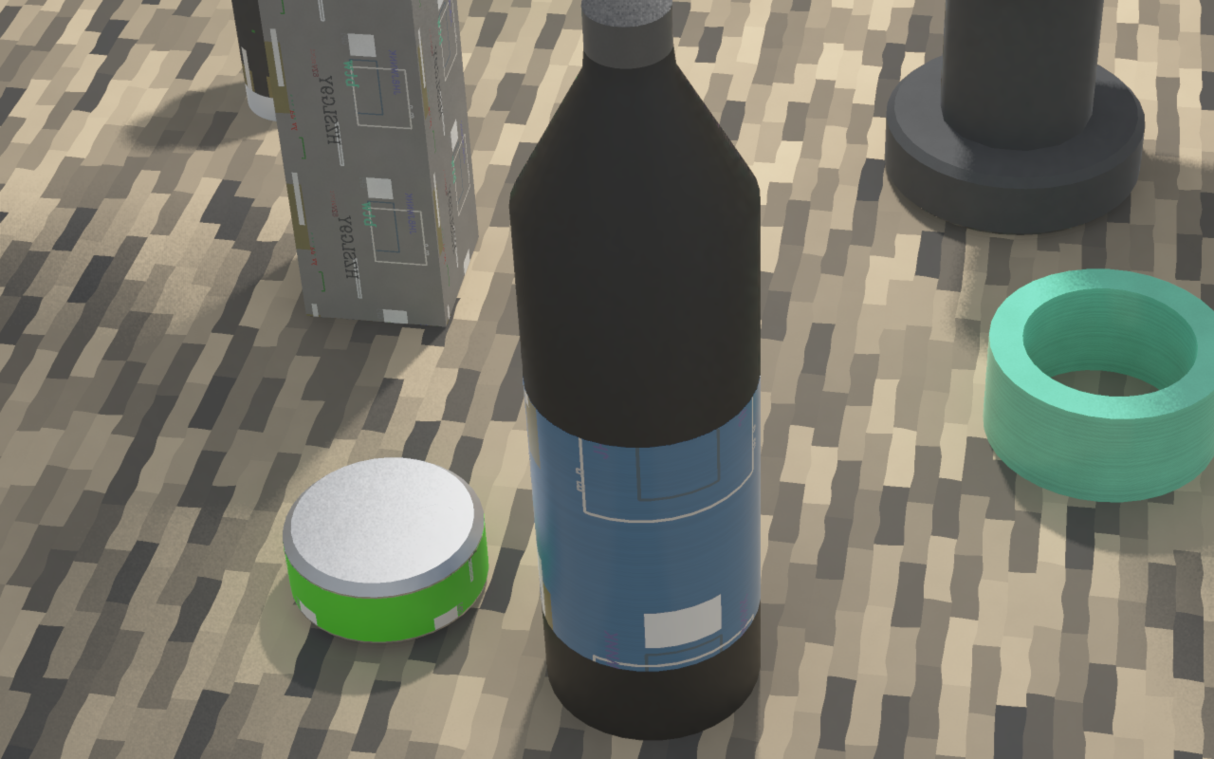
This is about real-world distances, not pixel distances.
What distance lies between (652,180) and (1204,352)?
355 millimetres

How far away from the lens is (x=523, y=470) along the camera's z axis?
1.082m

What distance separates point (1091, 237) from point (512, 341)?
0.294m

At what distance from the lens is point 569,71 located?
1.335 metres

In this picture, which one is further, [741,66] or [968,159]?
[741,66]

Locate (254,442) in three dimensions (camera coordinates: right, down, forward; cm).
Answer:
(-16.2, 2.9, 110.4)

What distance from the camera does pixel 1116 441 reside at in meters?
1.027

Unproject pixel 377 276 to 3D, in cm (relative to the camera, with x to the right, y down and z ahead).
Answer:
(-11.0, -4.9, 115.0)

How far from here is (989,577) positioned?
101.7cm

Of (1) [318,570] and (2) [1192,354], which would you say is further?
(2) [1192,354]

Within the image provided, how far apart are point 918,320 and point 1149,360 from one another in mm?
113

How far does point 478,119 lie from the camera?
1.302m

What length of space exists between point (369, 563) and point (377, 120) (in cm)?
21.8

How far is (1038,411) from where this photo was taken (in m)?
1.035

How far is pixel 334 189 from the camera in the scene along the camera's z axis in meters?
1.121

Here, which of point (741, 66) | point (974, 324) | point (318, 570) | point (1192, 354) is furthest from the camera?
point (741, 66)

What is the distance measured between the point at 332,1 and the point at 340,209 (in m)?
0.113

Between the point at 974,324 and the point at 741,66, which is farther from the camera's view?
the point at 741,66

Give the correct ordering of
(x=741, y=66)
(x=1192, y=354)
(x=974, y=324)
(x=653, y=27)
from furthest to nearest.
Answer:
(x=741, y=66) → (x=974, y=324) → (x=1192, y=354) → (x=653, y=27)

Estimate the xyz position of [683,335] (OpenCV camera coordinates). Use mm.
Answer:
(26, -15, 827)

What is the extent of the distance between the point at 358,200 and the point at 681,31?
30.9cm

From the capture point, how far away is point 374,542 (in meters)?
0.999

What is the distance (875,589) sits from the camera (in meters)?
1.015
